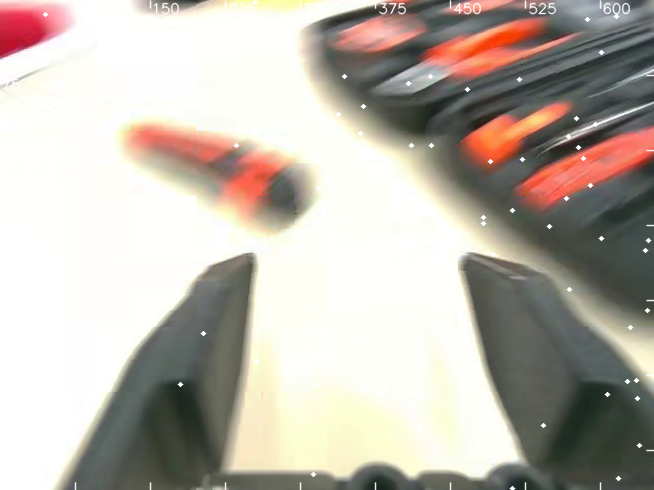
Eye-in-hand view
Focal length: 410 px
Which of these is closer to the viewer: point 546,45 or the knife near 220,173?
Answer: The knife near 220,173
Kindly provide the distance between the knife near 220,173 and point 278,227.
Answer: 4cm
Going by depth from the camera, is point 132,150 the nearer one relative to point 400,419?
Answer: No
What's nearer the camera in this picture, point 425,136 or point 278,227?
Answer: Point 278,227
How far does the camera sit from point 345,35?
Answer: 27cm
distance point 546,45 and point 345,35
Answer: 13cm
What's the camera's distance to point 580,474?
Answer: 7cm
